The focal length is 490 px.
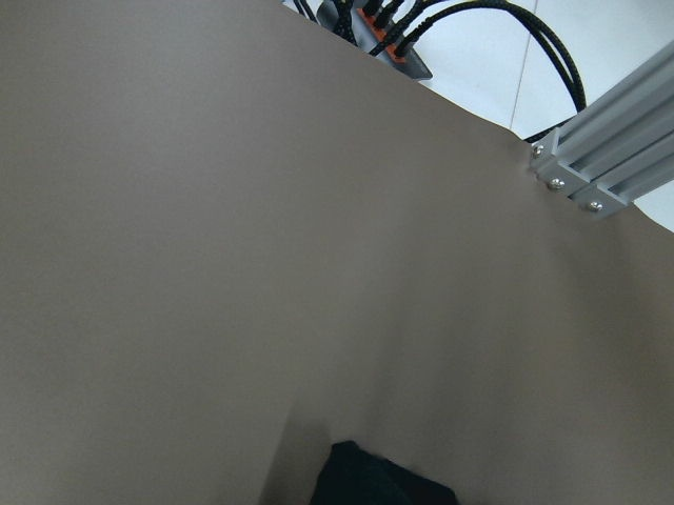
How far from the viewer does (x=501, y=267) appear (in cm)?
31.0

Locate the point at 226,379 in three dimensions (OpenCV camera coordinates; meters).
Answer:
(-0.051, 0.058, 0.228)

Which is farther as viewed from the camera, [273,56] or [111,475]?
[273,56]

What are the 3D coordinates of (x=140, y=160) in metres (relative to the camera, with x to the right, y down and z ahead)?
(-0.101, -0.049, 0.252)

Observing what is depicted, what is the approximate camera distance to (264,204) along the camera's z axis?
26.8cm

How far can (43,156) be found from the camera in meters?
0.23

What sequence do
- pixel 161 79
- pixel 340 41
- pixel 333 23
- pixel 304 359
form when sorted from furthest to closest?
1. pixel 333 23
2. pixel 340 41
3. pixel 161 79
4. pixel 304 359

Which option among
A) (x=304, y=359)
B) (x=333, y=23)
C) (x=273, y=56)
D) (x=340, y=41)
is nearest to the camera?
(x=304, y=359)

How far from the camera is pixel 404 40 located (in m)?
0.40

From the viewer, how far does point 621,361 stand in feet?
1.04

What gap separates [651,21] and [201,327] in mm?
751

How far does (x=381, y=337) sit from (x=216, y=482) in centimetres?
10.7

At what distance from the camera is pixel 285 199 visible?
0.898 feet

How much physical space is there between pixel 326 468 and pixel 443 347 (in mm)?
94

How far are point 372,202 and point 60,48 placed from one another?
0.615 ft

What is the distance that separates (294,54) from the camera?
313 millimetres

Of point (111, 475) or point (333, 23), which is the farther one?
point (333, 23)

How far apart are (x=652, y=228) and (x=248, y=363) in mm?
327

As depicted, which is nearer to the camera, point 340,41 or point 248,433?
point 248,433

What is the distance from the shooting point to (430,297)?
0.28 meters

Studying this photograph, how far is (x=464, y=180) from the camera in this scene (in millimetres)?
326

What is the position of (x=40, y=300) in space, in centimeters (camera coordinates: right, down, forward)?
(-12.9, 1.9, 21.2)

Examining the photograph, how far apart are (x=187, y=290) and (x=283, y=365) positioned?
59mm
